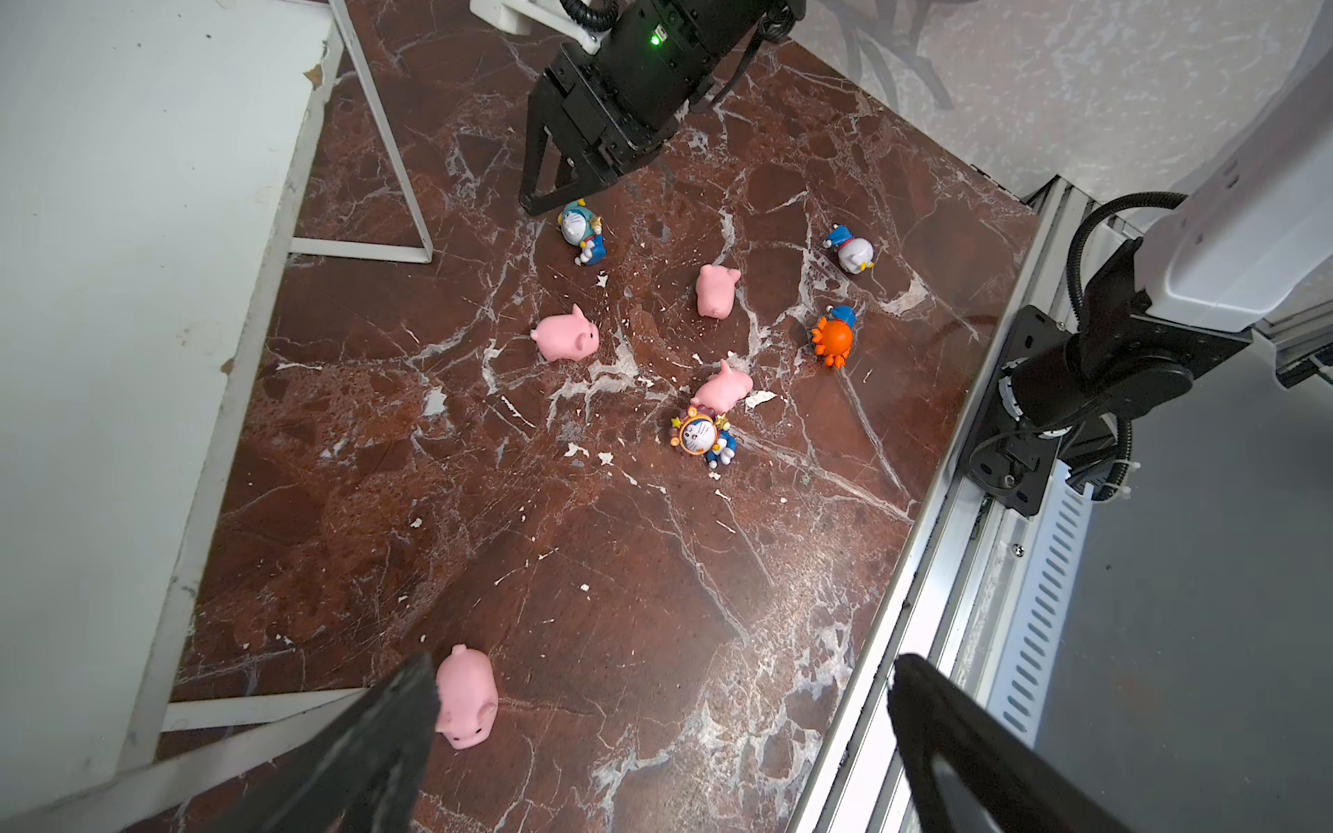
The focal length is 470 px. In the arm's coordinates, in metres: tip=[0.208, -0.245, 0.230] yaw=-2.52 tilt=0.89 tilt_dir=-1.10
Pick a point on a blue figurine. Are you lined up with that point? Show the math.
Blue figurine: pixel (580, 223)
Spot straight below the gripper: (596, 649)
Error right in the picture ≈ -0.028 m
Error up in the picture ≈ 0.296 m
Picture right, in the arm's axes = (cos(yaw), sin(yaw)) = (cos(-2.52), sin(-2.52)) = (-0.813, -0.582)
Picture up, in the arm's axes = (-sin(yaw), cos(yaw)) = (0.582, -0.813)
Move = error right × picture right + error up × picture up = -0.028 × (-0.813, -0.582) + 0.296 × (0.582, -0.813) = (0.195, -0.224) m
Target = tip + move = (0.208, -0.245) + (0.195, -0.224) = (0.403, -0.469) m
Length of the move = √(0.195² + (-0.224)²) = 0.297 m
Lined up (within 0.02 m)? 0.297 ≥ 0.02, so no
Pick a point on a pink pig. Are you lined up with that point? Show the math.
Pink pig: pixel (566, 337)
Spot straight below the gripper: (596, 649)
Error right in the picture ≈ -0.032 m
Error up in the picture ≈ 0.193 m
Picture right, in the arm's axes = (cos(yaw), sin(yaw)) = (cos(-2.52), sin(-2.52)) = (-0.813, -0.582)
Picture up, in the arm's axes = (-sin(yaw), cos(yaw)) = (0.582, -0.813)
Move = error right × picture right + error up × picture up = -0.032 × (-0.813, -0.582) + 0.193 × (0.582, -0.813) = (0.138, -0.138) m
Target = tip + move = (0.208, -0.245) + (0.138, -0.138) = (0.346, -0.383) m
Length of the move = √(0.138² + (-0.138)²) = 0.195 m
Lined up (within 0.02 m)? 0.195 ≥ 0.02, so no
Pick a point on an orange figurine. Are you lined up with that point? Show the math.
Orange figurine: pixel (830, 334)
Spot straight below the gripper: (596, 649)
Error right in the picture ≈ 0.181 m
Error up in the picture ≈ 0.220 m
Picture right, in the arm's axes = (cos(yaw), sin(yaw)) = (cos(-2.52), sin(-2.52)) = (-0.813, -0.582)
Picture up, in the arm's axes = (-sin(yaw), cos(yaw)) = (0.582, -0.813)
Move = error right × picture right + error up × picture up = 0.181 × (-0.813, -0.582) + 0.220 × (0.582, -0.813) = (-0.019, -0.284) m
Target = tip + move = (0.208, -0.245) + (-0.019, -0.284) = (0.189, -0.529) m
Length of the move = √((-0.019)² + (-0.284)²) = 0.285 m
Lined up (within 0.02 m)? 0.285 ≥ 0.02, so no
